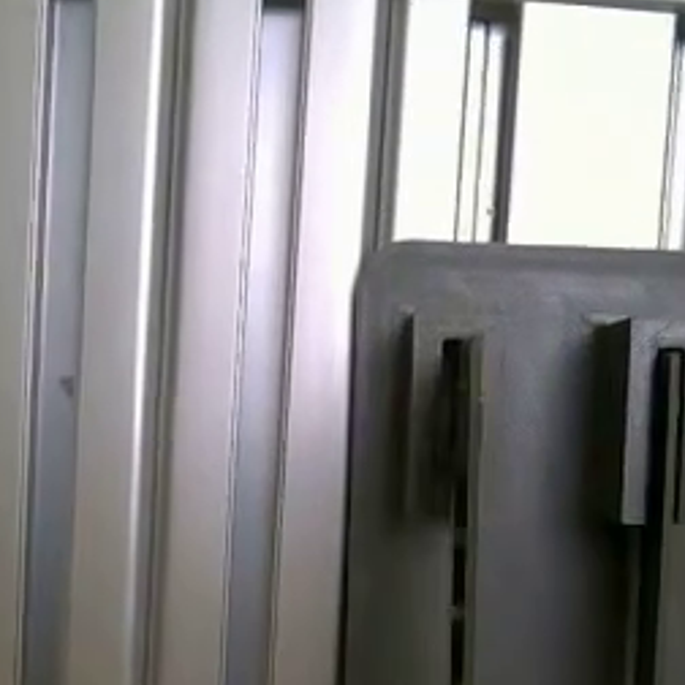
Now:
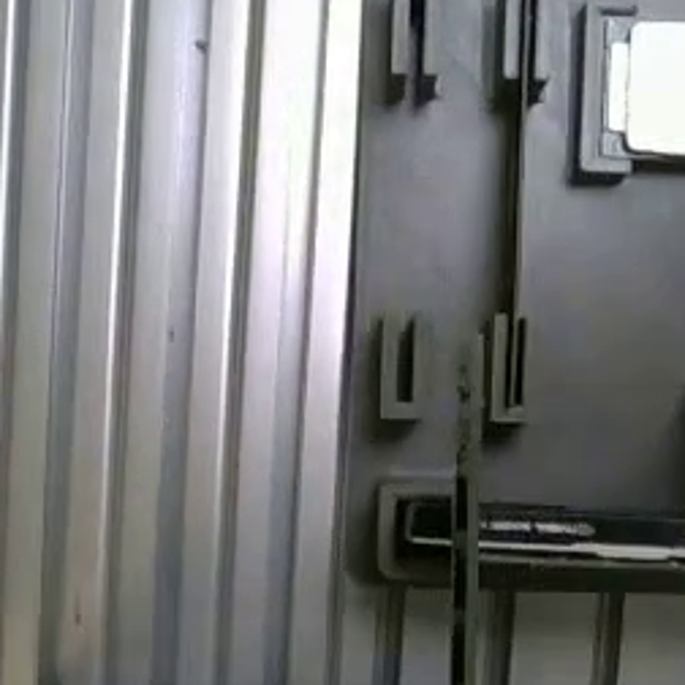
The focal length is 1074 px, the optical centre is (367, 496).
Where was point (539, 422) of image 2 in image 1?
out of view
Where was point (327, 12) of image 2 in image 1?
[290, 347]
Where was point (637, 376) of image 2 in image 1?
out of view
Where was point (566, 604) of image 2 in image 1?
out of view
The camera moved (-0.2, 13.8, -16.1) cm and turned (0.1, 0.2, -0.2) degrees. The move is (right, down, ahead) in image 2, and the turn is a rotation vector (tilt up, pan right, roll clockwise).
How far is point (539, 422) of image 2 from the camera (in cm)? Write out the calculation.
Match in image 1: out of view, so can't triangulate
Estimated depth ≈ 37.0 cm
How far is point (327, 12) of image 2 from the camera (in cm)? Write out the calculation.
Match in image 1: (290, 347)
Lens distortion: small
With the camera's turn undone = (290, 347) rotated by (-0.1, -0.2, 0.2) degrees = (287, 349)
Parallax in y = 349 − 12 = 337 px
Pixels from centre = 349 − 496 = -147 px
Depth = (focal length × move down − pixels from centre × move ahead) ÷ parallax = (1074 × 13.8 − (-147) × (-16.1)) ÷ 337 = (14821.2 − 2366.7) ÷ 337 = 12454.5 ÷ 337 = 37.0 cm
